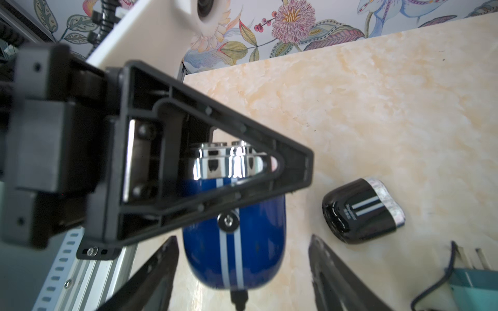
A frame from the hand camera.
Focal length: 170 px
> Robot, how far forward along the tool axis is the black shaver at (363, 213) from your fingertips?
about 6.9 centimetres
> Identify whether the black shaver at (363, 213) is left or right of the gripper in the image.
right
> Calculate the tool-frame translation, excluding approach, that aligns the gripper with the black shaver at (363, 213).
12.1 centimetres to the right; 4.5 centimetres down
